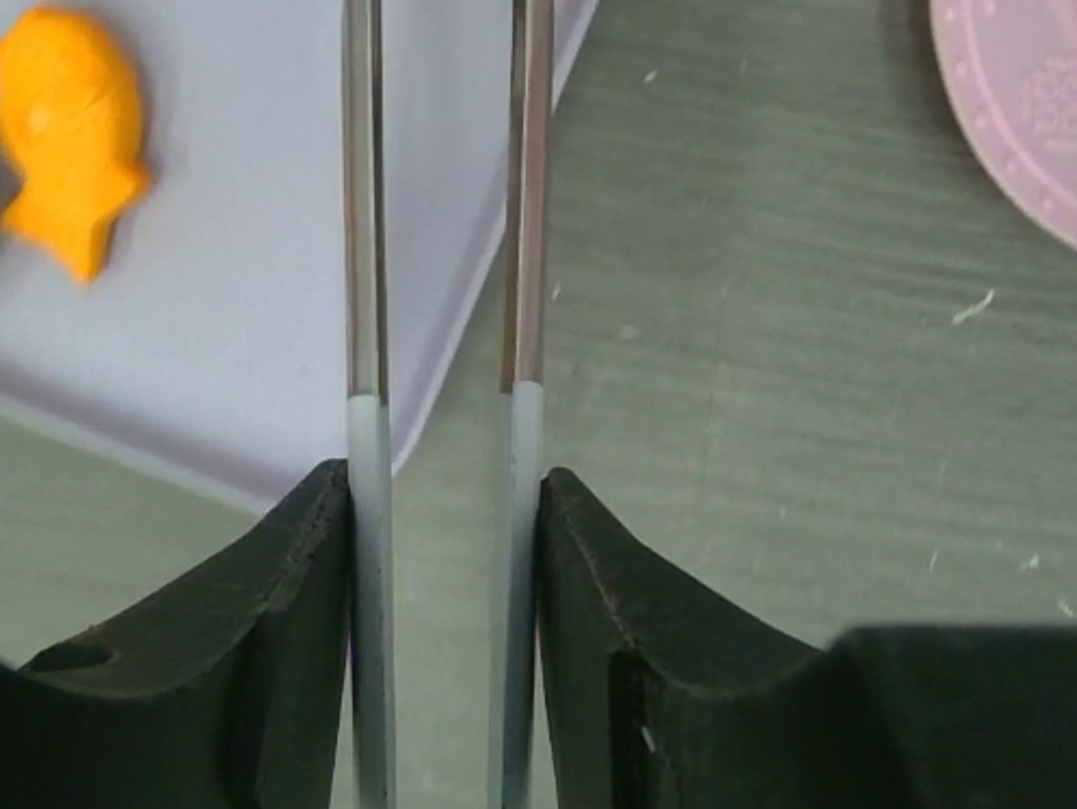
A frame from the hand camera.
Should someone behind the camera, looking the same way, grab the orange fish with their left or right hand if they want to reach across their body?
right
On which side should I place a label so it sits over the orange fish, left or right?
left
